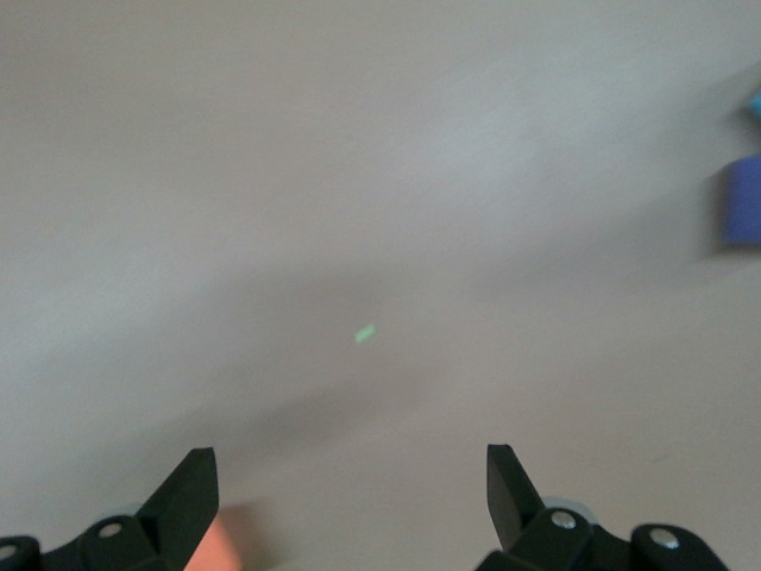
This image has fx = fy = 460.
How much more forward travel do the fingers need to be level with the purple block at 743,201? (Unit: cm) 17.6 cm
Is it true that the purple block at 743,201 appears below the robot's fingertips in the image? no
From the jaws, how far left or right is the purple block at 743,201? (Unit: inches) right 10.7 in
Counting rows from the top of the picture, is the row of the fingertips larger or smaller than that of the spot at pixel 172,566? smaller
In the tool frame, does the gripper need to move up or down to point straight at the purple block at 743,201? up
